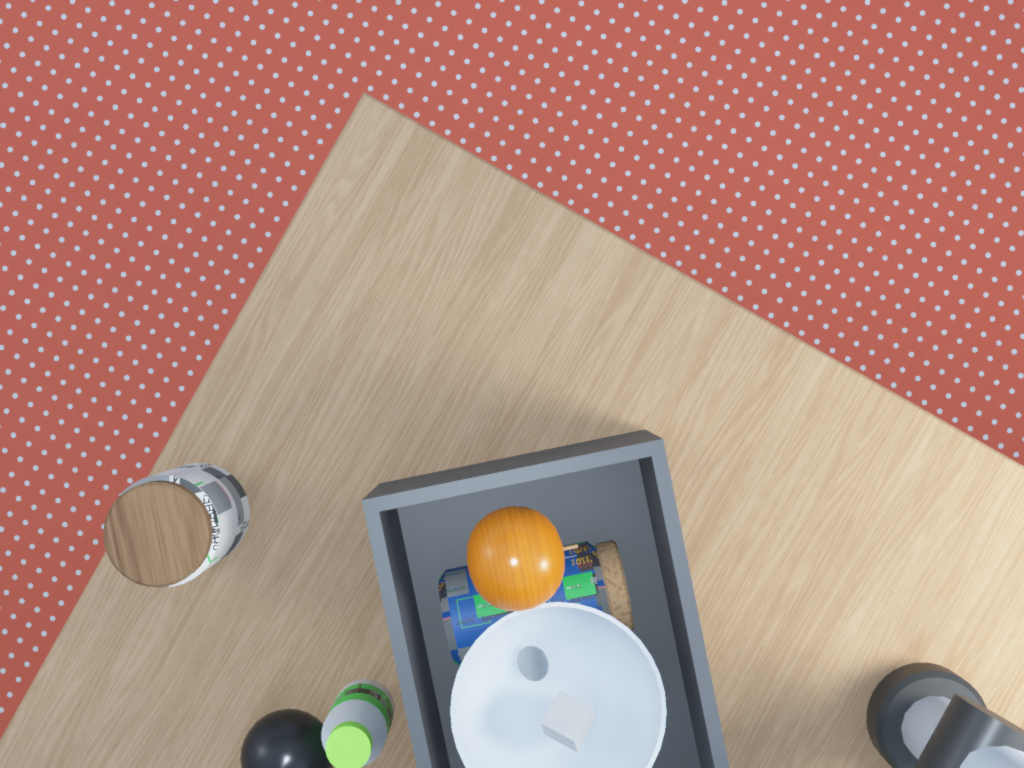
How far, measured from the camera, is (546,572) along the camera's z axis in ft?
2.908

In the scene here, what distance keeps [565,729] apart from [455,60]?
115.0cm

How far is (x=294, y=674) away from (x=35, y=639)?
97.9cm

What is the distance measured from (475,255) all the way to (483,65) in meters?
0.897

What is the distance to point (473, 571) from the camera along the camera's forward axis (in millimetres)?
896

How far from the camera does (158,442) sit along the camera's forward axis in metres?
1.855

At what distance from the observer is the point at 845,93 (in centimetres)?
184.7

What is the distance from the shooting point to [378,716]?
945mm

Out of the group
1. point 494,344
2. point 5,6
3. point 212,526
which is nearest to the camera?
point 212,526

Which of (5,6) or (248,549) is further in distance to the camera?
(5,6)

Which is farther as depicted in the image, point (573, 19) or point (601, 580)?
point (573, 19)

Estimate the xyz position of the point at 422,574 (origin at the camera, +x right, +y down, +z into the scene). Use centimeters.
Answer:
(-6.6, 14.0, 101.4)

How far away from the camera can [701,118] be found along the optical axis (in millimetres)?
1848

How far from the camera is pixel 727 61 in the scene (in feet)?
6.058

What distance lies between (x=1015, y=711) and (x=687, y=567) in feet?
1.021

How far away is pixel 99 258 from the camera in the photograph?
1850 millimetres

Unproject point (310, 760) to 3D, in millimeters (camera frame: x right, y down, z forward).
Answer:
(-140, 262, 960)
